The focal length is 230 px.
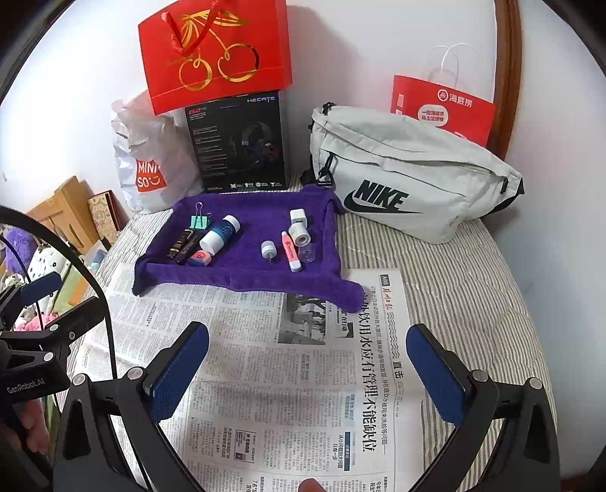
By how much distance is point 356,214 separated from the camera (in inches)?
17.58

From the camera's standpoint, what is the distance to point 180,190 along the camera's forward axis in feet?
1.600

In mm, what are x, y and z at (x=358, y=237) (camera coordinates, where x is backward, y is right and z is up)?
(-413, 91, 37)

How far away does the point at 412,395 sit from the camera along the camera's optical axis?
0.716ft

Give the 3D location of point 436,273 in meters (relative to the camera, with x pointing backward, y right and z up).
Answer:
(-0.346, 0.214, -0.026)

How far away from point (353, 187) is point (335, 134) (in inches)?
4.04

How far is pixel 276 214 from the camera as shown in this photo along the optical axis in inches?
17.89

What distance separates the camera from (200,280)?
1.092 ft

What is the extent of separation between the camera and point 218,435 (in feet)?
0.630

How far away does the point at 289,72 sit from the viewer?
1.196ft

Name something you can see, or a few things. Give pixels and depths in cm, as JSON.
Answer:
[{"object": "blue-and-white bottle", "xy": [221, 235], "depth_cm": 37.8}, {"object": "pink highlighter", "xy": [291, 252], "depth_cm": 36.8}, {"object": "grey Nike bag", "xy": [409, 178], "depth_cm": 34.4}, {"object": "purple cloth", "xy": [250, 278], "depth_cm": 31.6}, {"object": "newspaper", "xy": [303, 379], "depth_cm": 24.4}]

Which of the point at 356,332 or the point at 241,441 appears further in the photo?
the point at 356,332

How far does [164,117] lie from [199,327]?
542mm

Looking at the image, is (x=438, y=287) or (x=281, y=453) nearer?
(x=281, y=453)

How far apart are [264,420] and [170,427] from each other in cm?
12.5

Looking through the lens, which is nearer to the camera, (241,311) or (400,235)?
(241,311)

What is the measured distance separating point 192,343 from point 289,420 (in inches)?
7.44

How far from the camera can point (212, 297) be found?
332mm
